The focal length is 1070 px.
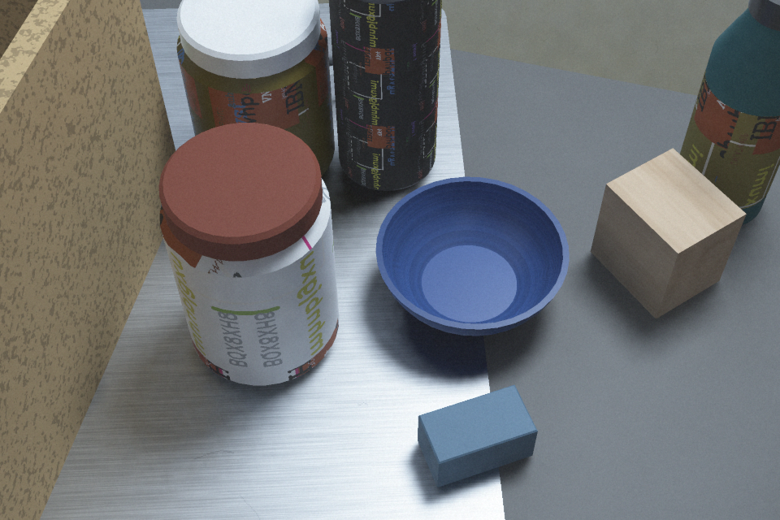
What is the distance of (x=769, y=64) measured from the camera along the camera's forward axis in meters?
0.48

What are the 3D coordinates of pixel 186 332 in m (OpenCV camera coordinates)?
(-0.099, 0.035, 0.522)

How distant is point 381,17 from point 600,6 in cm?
59.7

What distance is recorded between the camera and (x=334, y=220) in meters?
0.56

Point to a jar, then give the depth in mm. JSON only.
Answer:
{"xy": [258, 67], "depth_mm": 497}

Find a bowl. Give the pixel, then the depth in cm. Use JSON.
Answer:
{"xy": [472, 255], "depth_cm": 54.5}

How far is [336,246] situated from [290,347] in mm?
90

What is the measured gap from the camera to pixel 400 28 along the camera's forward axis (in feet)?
1.59

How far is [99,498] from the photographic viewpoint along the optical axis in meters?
0.47

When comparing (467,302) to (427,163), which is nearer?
(467,302)

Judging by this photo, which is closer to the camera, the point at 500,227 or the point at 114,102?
the point at 114,102

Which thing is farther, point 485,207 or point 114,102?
point 485,207

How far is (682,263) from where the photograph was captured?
495 mm

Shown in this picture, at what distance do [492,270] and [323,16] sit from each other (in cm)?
22.1

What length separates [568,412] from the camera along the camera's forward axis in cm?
49.5

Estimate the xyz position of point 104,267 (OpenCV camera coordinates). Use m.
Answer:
(-0.130, 0.004, 0.488)

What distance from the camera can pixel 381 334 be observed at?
20.50 inches

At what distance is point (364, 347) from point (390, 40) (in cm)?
14.6

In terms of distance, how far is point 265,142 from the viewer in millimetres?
447
